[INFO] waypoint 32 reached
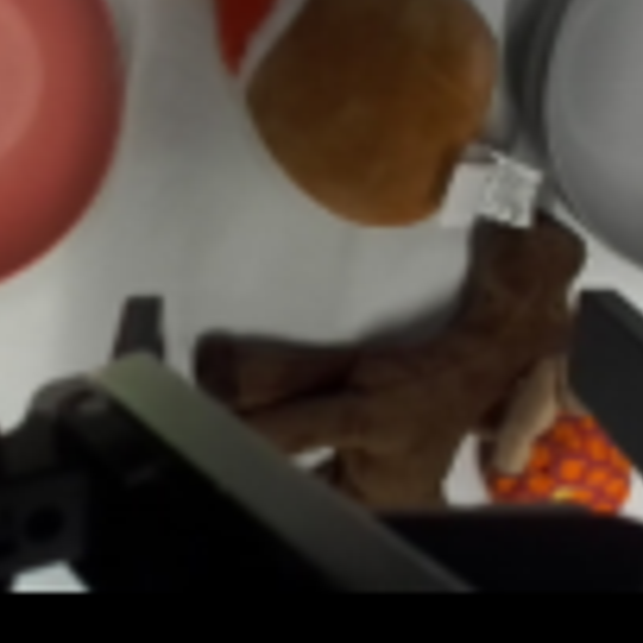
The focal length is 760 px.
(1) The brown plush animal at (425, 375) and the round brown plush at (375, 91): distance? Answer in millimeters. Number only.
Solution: 143
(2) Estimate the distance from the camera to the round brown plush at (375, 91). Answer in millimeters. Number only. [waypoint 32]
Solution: 285
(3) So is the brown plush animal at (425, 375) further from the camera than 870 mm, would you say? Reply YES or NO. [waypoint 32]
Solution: NO
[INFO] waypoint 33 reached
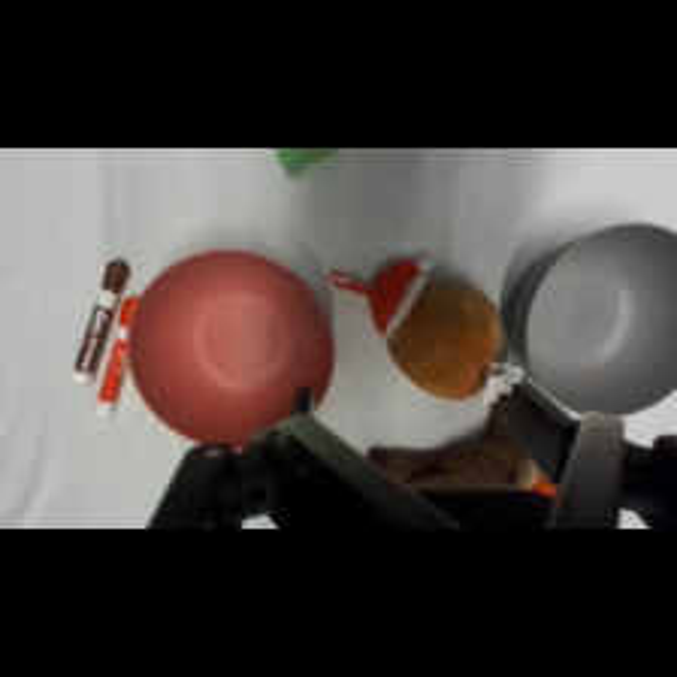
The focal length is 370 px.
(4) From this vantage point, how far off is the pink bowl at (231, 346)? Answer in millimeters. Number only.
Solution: 367
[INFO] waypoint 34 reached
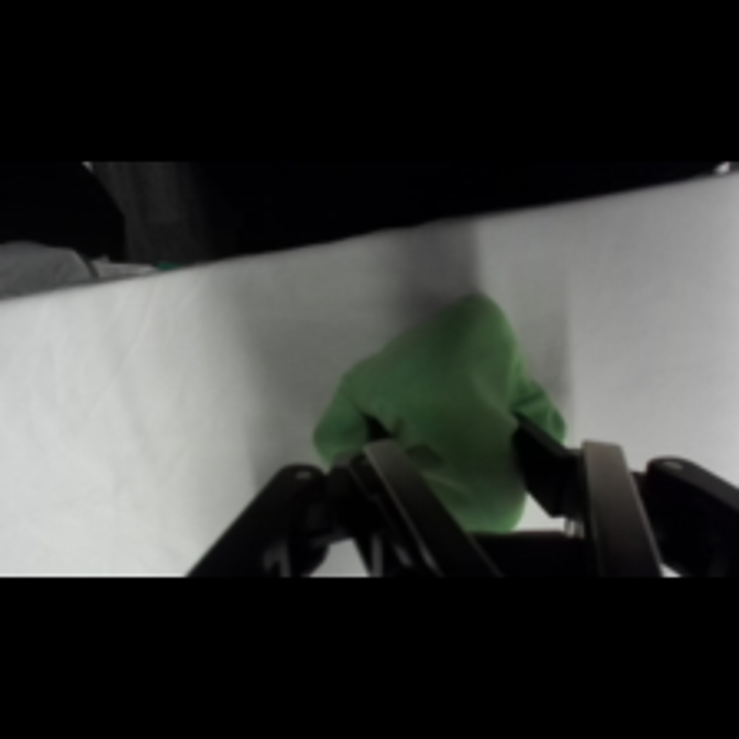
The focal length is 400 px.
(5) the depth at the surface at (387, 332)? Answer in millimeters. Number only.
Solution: 170
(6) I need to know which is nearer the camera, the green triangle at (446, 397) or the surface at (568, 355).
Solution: green triangle at (446, 397)
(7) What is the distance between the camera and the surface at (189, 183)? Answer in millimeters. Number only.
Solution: 1017
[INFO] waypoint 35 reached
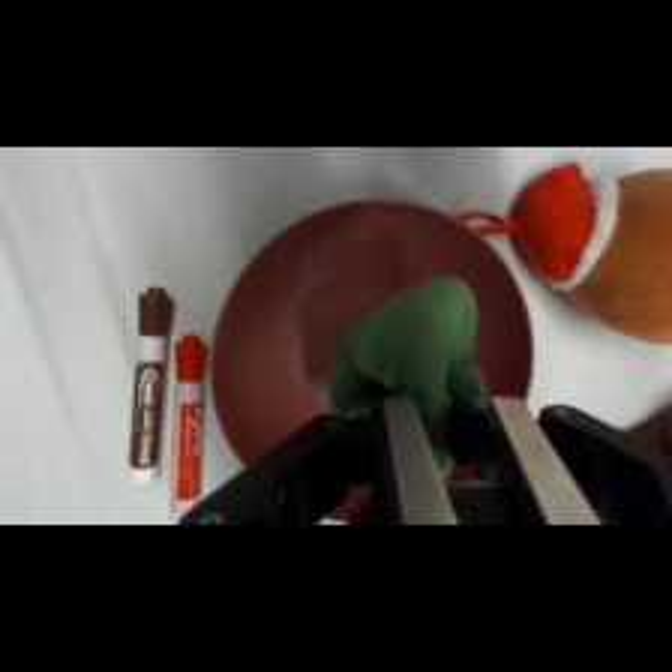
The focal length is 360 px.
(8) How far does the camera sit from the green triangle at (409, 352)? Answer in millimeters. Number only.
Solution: 127
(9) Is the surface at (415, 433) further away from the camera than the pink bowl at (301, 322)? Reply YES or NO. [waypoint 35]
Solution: NO
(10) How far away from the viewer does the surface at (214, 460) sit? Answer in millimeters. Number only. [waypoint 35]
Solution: 250
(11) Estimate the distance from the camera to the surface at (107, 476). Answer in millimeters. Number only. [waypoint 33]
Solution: 391
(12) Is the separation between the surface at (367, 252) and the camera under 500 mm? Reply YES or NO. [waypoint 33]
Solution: YES
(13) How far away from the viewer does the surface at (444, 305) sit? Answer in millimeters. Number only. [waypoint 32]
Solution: 409
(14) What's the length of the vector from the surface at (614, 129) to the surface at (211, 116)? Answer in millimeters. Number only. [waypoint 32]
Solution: 198
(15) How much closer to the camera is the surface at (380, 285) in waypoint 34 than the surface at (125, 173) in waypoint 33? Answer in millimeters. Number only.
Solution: 165
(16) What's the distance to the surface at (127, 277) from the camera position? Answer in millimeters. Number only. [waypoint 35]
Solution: 226
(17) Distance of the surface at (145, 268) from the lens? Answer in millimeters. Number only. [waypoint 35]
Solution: 227
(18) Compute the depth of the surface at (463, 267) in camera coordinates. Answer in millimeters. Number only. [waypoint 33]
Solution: 369
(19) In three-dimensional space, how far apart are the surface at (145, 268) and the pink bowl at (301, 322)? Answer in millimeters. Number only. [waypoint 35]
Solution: 103
